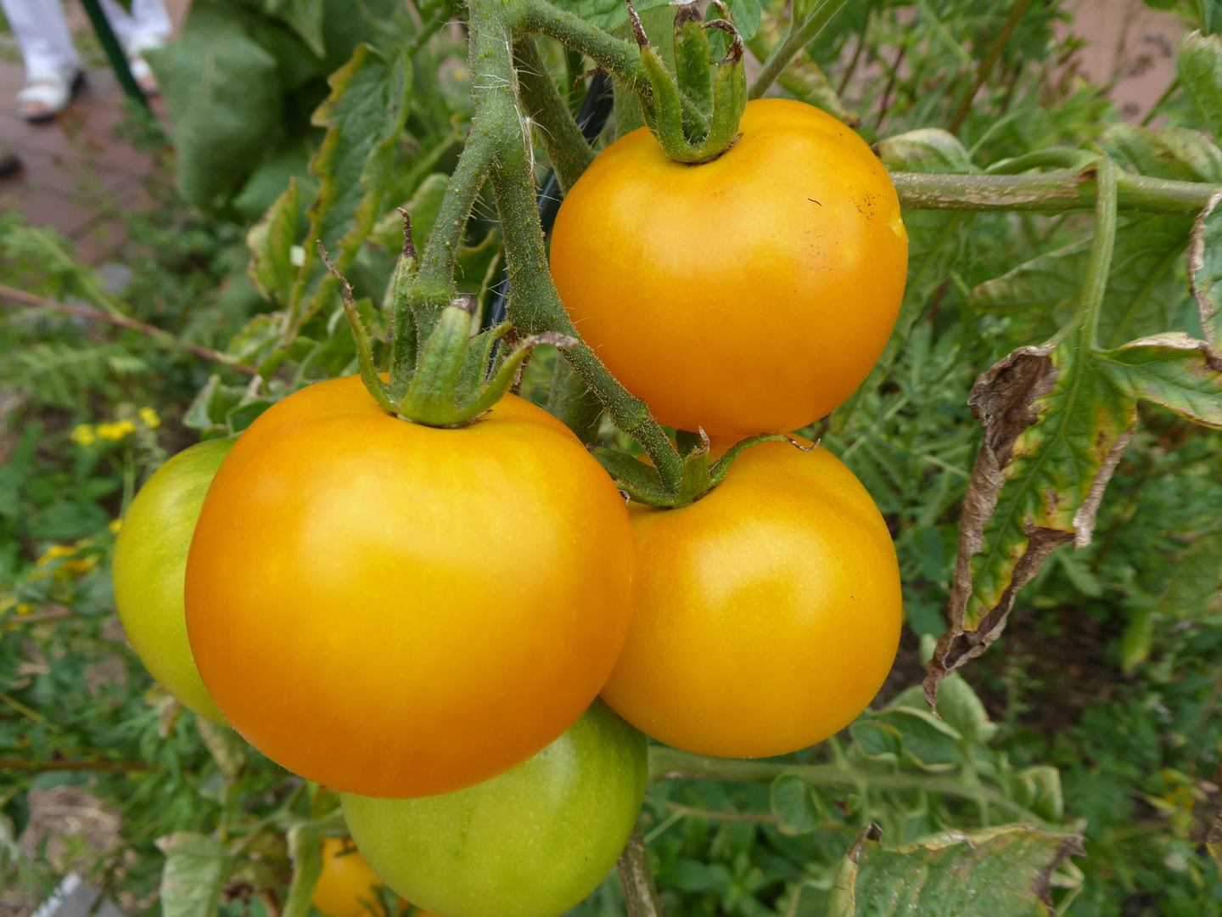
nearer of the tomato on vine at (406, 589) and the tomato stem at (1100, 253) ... the tomato on vine
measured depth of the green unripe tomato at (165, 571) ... 21.1 cm
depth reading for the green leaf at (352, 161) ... 24.8 cm
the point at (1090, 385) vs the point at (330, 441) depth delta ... 4.5 cm
